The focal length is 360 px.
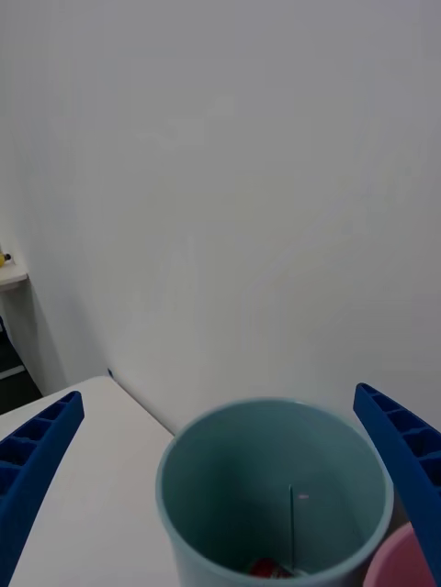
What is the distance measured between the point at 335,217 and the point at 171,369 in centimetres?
40.3

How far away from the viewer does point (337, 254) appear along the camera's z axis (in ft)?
0.940

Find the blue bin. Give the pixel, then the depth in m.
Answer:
(276, 496), 0.367 m

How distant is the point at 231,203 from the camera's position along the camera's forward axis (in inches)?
14.46

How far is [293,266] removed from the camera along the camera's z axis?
326mm

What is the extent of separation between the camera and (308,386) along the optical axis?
35.5 centimetres

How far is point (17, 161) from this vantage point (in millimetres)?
1039

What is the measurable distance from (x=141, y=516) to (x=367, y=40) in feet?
1.851

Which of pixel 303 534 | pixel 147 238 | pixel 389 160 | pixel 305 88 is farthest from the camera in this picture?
pixel 147 238

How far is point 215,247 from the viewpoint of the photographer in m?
0.410

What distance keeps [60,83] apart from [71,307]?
570 mm

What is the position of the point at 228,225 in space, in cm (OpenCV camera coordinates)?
(1.2, -7.5, 38.2)

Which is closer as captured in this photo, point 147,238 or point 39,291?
point 147,238

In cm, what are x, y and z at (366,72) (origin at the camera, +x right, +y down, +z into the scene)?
(9.7, -14.5, 23.1)

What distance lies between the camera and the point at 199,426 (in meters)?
0.320

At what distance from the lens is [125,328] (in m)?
0.712

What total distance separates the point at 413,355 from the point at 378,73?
7.52 inches

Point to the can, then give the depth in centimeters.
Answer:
(270, 568), 38.8 centimeters

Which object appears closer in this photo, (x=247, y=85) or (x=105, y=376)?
(x=247, y=85)
